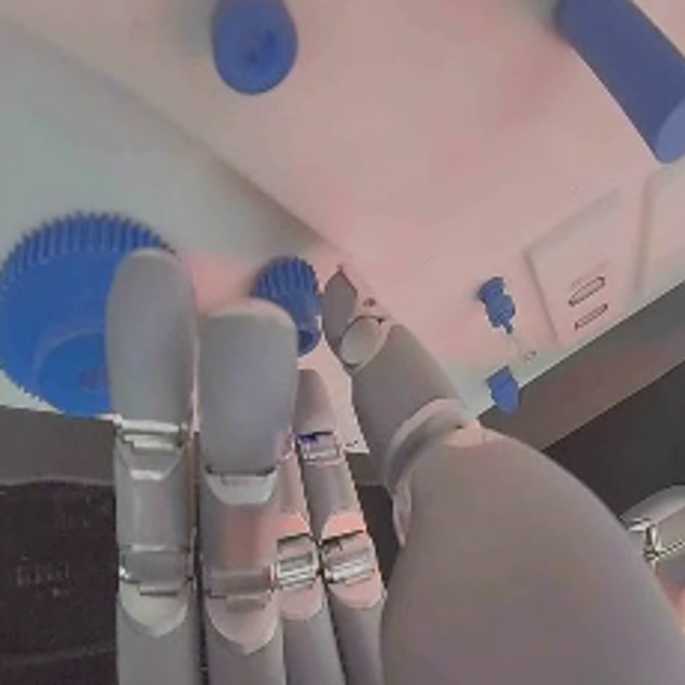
Between the blue round peg at 257,37 and the spot at 561,317, the lens is nearest to the blue round peg at 257,37.
The photo places the blue cylinder at 632,61 at a depth of 68 mm.
From where the picture was taken, the spot at 90,189 is about 84 mm away.
From the viewpoint of this photo, the spot at 597,201 is 143 mm away.
The scene depth at the spot at 576,290 is 197 mm.
The camera sees the spot at 257,132 at a depth of 91 mm.
The spot at 90,189 and the blue cylinder at 632,61 sit about 120 mm from each other.
